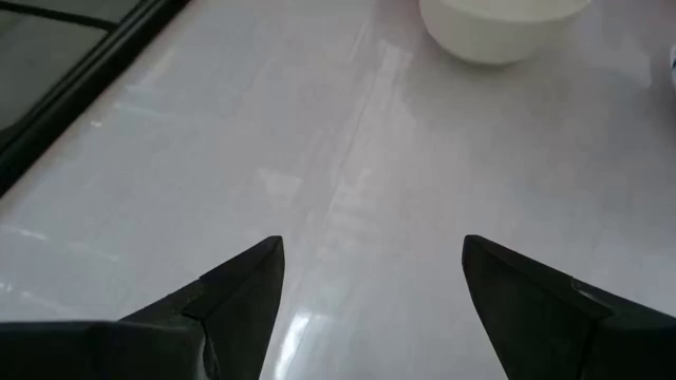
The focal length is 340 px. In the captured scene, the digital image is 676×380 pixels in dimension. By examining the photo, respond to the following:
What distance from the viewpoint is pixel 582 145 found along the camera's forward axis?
291 mm

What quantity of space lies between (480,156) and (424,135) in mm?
51

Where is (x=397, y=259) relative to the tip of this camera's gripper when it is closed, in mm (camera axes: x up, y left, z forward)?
(-28, -31, 139)

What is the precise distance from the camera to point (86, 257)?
25.8cm

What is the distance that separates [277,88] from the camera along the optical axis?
1.131 feet

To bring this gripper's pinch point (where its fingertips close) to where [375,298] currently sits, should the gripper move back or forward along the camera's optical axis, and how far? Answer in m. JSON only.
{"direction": "forward", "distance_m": 0.126}

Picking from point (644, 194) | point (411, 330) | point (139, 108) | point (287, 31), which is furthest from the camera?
point (287, 31)

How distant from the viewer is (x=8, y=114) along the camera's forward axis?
31.9 centimetres

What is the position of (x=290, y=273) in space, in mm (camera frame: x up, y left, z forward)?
(-57, 36, 246)

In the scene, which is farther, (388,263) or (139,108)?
(139,108)

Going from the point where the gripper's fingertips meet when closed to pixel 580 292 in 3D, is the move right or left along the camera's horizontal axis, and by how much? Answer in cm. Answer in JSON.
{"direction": "right", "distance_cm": 3.7}

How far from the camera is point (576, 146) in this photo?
0.954 ft

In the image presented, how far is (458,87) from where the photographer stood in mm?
334

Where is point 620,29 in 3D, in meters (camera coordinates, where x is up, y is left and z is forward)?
(0.178, -0.300, 0.364)

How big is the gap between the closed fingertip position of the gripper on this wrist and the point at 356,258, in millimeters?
144

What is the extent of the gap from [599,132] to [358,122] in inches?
8.34

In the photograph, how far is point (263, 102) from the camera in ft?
1.10

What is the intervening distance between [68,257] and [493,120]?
37.0 centimetres

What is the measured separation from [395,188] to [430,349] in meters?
0.12

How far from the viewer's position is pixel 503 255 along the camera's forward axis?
87 mm

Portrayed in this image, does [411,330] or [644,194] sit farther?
[644,194]

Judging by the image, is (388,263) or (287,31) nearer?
(388,263)

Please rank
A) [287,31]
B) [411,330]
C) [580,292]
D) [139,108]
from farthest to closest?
[287,31] → [139,108] → [411,330] → [580,292]

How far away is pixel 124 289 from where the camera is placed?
0.24 meters

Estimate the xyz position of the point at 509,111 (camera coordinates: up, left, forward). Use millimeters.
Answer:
(77, -156, 315)

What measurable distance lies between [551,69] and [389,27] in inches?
6.92

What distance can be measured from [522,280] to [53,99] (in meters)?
0.42
